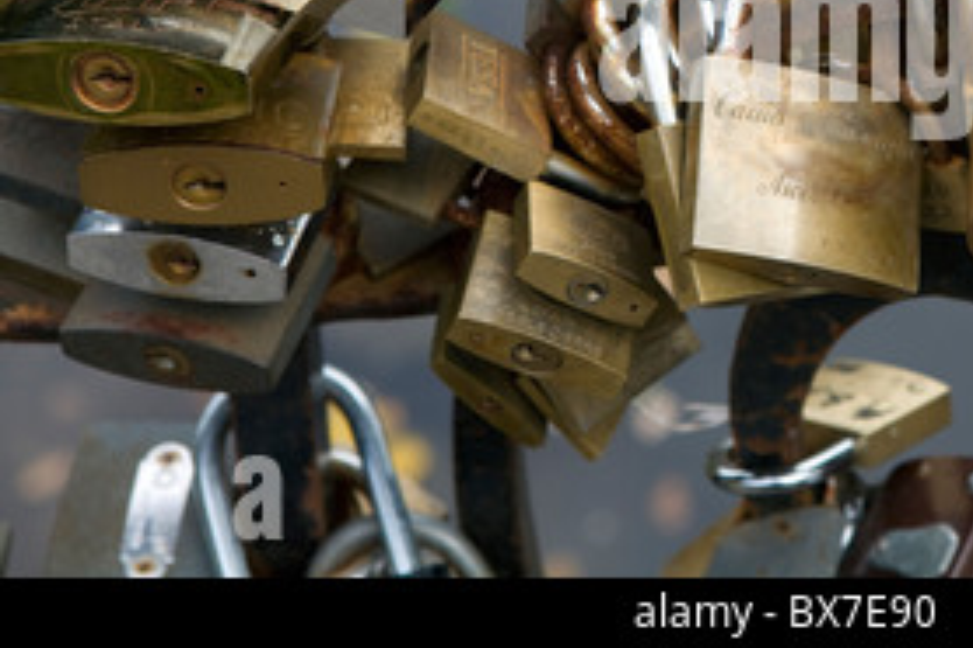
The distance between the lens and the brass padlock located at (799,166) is 747 mm.
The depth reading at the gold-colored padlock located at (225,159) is 757 mm.
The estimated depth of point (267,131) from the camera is 759 mm.
